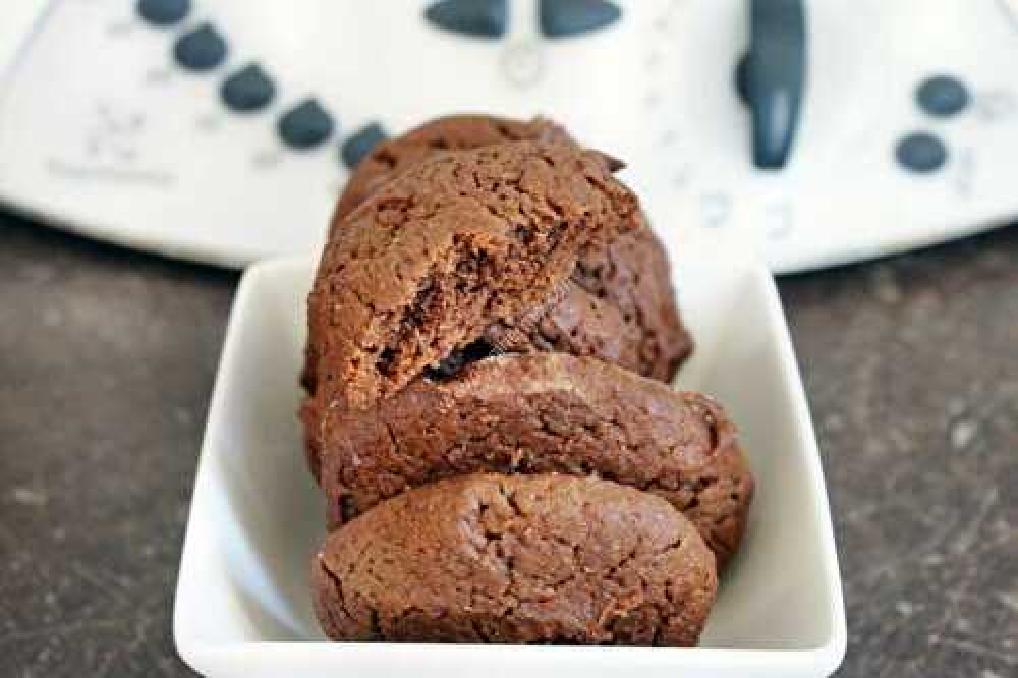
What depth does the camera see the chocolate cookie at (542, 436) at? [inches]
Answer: The chocolate cookie at (542, 436) sits about 11.9 inches away.
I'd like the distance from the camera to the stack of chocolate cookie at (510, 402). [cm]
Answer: The camera is 29.8 centimeters from the stack of chocolate cookie at (510, 402).
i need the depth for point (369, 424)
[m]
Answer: Close to 0.305 meters.
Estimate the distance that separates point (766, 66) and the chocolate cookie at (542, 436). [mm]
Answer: Looks like 131 millimeters.
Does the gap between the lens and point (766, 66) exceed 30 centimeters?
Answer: Yes
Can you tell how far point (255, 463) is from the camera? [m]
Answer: 0.347 meters.
